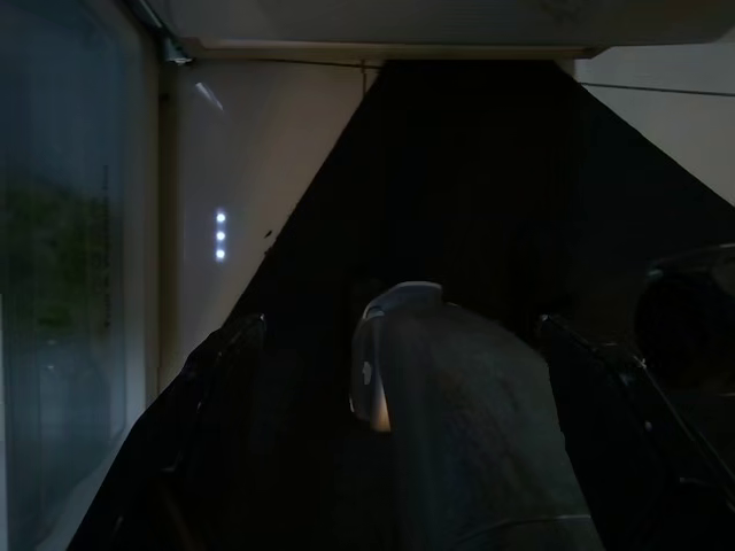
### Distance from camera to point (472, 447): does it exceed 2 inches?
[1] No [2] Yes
2

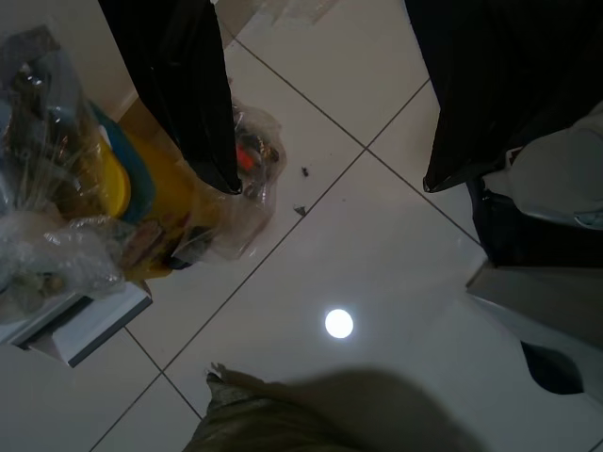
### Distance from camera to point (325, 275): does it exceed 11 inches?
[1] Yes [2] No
1

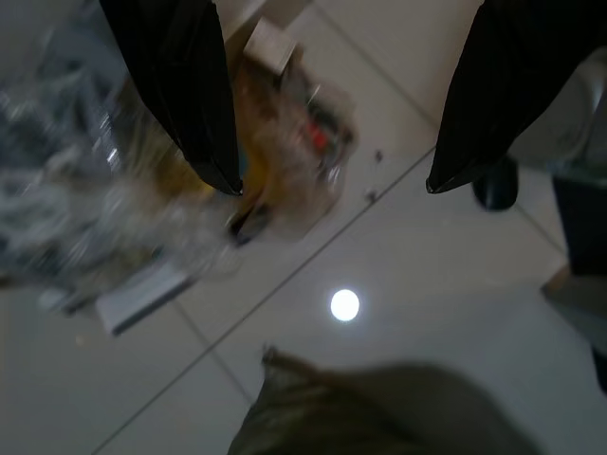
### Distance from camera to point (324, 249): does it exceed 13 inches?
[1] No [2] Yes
2

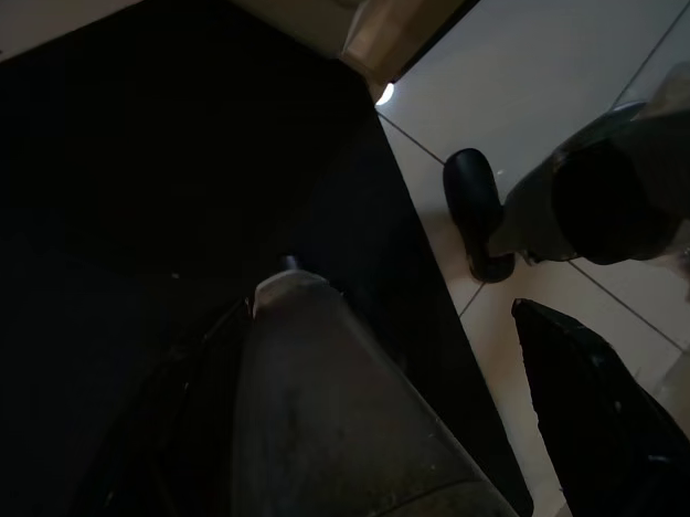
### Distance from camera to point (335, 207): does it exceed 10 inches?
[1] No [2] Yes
2

